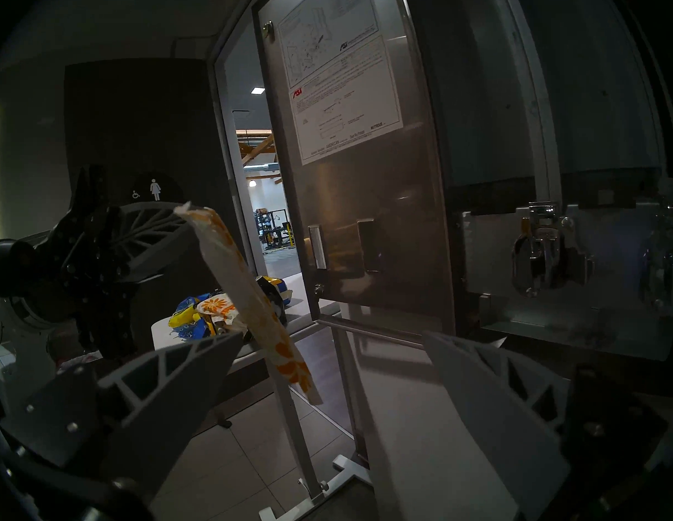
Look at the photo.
Q: Say which is more distant from the camera: the torn blue-and-yellow bag @ [186, 321] or the open doorway @ [267, 205].
A: The open doorway
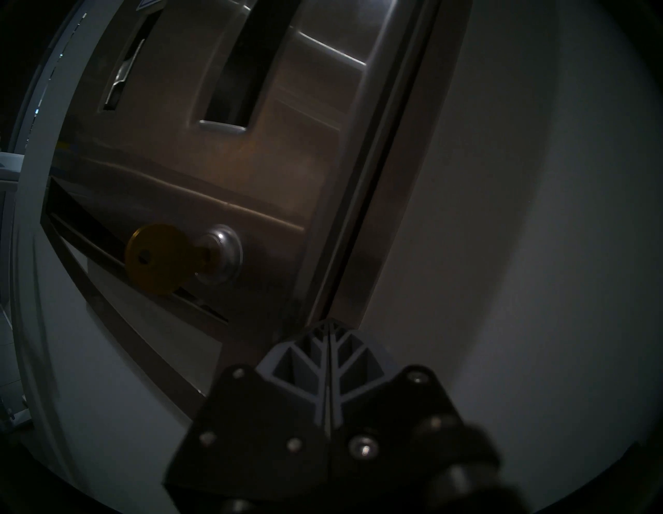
Q: Say which is more distant from the camera: the spot at [519, 334] or the spot at [110, 433].
A: The spot at [110, 433]
